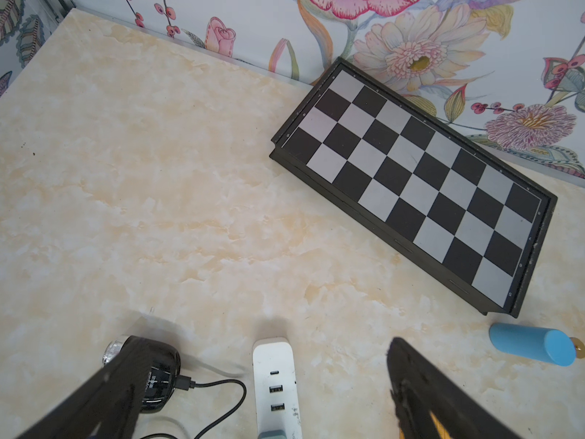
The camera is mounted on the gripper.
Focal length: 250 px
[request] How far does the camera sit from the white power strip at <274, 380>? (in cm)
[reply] Maybe 23.7 cm.
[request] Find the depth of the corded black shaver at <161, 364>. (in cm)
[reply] I'd say 22.1 cm.
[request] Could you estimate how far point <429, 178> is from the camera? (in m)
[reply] Close to 0.308 m.
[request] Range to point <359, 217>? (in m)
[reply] 0.309 m from the camera.
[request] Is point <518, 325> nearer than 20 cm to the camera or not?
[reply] Nope.
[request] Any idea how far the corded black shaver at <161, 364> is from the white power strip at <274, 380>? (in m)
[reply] My estimate is 0.107 m.
